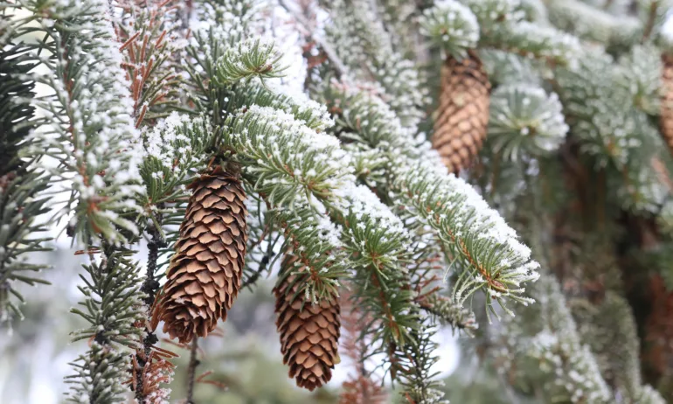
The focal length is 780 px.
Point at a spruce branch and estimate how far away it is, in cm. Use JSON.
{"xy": [441, 202], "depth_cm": 48.7}
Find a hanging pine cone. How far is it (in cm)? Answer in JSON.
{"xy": [205, 258], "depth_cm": 43.2}
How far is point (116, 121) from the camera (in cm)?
40.4
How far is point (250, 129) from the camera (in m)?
0.447
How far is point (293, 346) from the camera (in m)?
0.474
